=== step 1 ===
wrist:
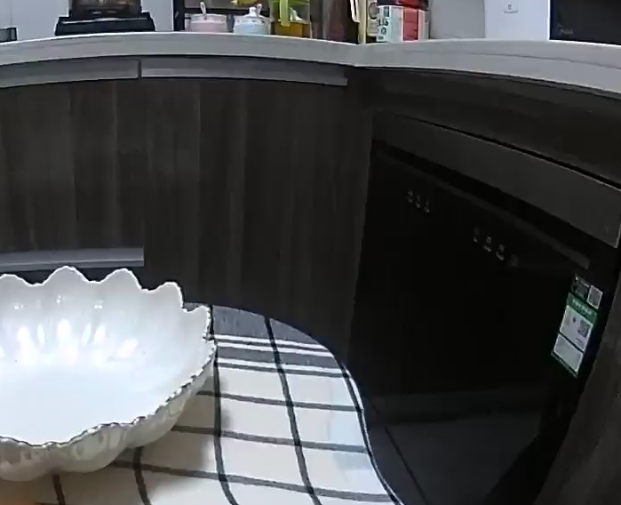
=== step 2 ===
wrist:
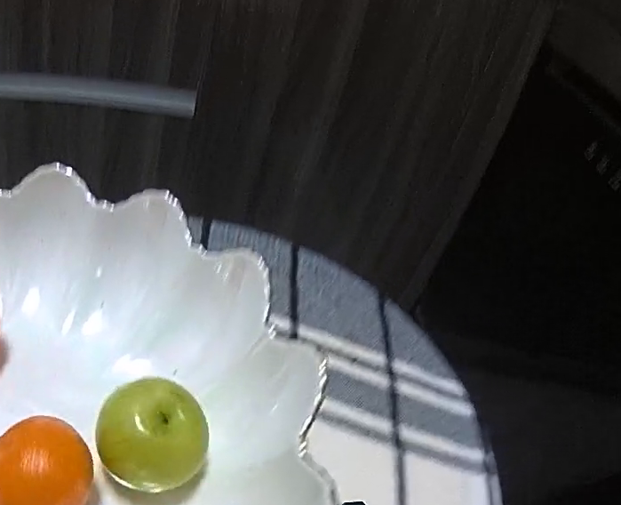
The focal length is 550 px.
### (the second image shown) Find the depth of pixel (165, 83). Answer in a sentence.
Along the camera's viewing axis, pixel (165, 83) is 67.8 centimetres out.

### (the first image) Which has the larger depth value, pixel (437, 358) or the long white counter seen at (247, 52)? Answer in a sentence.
Given pixel (437, 358) and the long white counter seen at (247, 52), the farther one from the lens is the long white counter seen at (247, 52).

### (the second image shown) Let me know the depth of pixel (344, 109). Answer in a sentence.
Measured from the camera, pixel (344, 109) is 72.8 centimetres away.

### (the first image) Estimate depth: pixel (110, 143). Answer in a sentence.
The camera sees pixel (110, 143) at a depth of 89.2 centimetres.

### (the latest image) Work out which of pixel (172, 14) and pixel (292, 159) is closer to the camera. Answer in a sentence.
Of the two, pixel (172, 14) and pixel (292, 159), the one nearest the camera is pixel (172, 14).

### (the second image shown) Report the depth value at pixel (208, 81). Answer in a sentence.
The photo places pixel (208, 81) at a depth of 68.5 centimetres.

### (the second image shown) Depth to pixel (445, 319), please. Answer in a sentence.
Pixel (445, 319) has a depth from the camera of 81.3 centimetres.

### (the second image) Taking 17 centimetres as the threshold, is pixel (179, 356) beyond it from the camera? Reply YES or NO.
YES

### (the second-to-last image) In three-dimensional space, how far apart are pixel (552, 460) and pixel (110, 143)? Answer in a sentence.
Taking depth into account, pixel (552, 460) and pixel (110, 143) are 81.2 centimetres apart.

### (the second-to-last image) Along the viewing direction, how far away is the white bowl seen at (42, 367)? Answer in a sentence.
The camera sees the white bowl seen at (42, 367) at a depth of 45.8 centimetres.

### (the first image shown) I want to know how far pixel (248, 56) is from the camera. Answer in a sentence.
The camera depth at pixel (248, 56) is 88.9 centimetres.

